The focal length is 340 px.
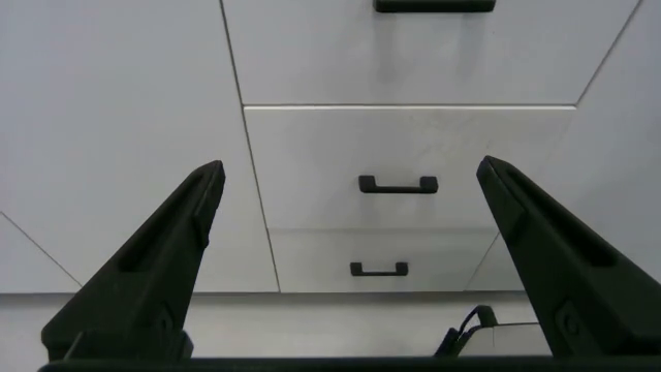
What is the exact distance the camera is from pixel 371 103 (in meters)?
0.374

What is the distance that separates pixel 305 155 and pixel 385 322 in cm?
48.1

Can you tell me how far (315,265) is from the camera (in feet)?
1.984

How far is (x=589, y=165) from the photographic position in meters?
0.431

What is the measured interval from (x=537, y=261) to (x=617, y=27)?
13.85 inches

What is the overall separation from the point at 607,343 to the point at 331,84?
0.326 meters

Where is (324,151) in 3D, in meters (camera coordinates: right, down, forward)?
(-0.002, -0.051, 0.420)

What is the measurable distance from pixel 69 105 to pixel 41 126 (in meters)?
0.057

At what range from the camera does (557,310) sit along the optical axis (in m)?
0.086

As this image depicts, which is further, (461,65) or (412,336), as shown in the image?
(412,336)

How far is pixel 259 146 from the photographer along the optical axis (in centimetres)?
41.6

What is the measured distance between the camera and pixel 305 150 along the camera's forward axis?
0.419m

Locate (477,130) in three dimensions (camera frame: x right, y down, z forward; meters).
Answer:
(0.180, -0.073, 0.396)

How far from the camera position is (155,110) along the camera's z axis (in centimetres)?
37.9

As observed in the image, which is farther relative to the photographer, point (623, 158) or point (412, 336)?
point (412, 336)

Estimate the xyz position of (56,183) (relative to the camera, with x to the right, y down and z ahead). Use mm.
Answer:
(-374, -13, 465)

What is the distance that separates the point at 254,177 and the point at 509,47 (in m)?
0.329

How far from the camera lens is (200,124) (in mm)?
393

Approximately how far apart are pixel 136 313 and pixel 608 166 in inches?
21.60

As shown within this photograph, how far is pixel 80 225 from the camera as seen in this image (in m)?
0.529

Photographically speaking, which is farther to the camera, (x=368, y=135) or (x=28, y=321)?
(x=28, y=321)

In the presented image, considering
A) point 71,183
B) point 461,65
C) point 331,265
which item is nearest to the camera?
point 461,65

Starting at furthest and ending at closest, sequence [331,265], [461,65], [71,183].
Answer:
[331,265], [71,183], [461,65]
